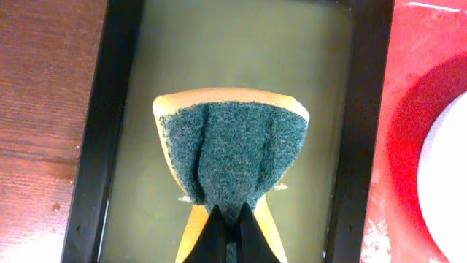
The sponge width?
The width across the sponge works out to 5.2 centimetres.

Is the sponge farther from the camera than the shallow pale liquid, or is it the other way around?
Depth comparison of the sponge and the shallow pale liquid: the farther is the shallow pale liquid.

